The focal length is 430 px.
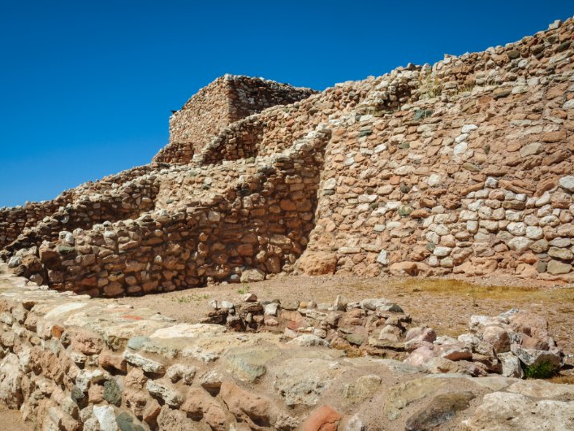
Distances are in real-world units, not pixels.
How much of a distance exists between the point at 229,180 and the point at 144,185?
10.6ft

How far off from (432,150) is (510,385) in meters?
6.91

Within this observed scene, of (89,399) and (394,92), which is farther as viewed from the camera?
(394,92)

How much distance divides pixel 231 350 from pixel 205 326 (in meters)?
0.70

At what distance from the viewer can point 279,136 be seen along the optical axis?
13.9m

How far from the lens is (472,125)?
26.6 ft

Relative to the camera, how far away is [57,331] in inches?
162

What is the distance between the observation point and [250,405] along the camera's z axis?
2479 millimetres

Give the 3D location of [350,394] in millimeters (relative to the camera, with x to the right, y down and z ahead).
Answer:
(337, 954, 2273)

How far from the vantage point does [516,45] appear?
849 cm

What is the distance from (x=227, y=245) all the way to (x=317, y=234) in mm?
2038

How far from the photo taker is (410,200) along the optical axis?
27.6ft

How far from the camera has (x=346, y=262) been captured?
8839mm

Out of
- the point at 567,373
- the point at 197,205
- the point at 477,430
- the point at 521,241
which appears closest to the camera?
the point at 477,430

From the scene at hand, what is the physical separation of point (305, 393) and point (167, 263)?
653cm

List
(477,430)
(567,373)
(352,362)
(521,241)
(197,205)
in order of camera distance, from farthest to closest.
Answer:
(197,205), (521,241), (567,373), (352,362), (477,430)

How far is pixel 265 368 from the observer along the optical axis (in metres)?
2.68

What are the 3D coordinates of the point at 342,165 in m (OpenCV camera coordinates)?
(1.26, -1.14, 9.71)

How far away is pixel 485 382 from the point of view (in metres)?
2.17

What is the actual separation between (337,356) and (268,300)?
333cm

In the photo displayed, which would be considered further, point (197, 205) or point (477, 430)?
point (197, 205)

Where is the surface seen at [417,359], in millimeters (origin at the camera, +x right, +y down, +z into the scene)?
(1030, 1136, 3367)

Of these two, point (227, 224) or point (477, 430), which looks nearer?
point (477, 430)
